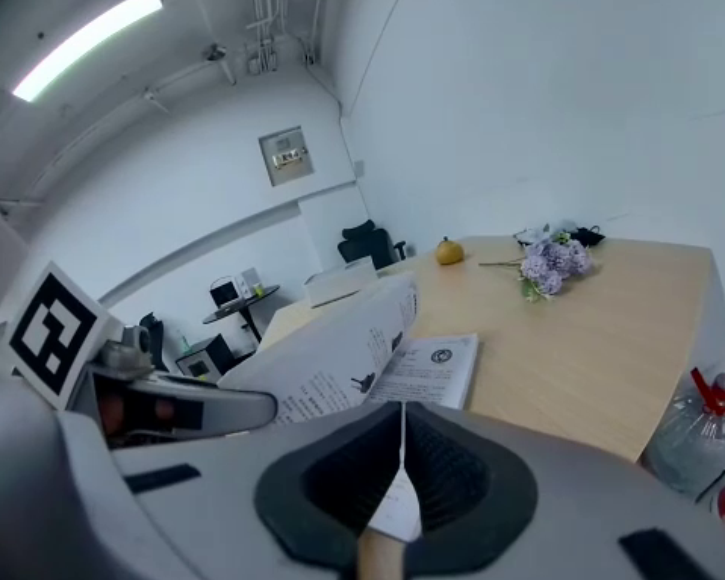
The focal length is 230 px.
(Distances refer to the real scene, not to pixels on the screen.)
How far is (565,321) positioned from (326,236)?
240.8 cm

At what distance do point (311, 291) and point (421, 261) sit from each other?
0.448 metres

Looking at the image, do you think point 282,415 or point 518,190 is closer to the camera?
point 282,415

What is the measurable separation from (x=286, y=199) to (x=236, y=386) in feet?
8.084

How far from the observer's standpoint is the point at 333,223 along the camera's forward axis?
8.041 feet

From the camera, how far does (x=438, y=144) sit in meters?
1.014

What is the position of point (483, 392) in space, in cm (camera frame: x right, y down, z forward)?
(13.0, 11.5, 21.4)

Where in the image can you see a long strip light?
(85, 44)

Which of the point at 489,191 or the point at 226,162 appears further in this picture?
the point at 226,162

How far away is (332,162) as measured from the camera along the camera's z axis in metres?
2.298

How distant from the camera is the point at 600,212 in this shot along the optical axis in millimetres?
421

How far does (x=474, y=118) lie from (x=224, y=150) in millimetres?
2433

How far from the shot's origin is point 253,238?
93.16 inches

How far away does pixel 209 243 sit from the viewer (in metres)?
2.276

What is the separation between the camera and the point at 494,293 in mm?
417

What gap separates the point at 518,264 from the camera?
499 mm

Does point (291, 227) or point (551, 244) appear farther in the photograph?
point (291, 227)

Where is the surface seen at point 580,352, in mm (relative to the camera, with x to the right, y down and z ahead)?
(254, 75, 190)
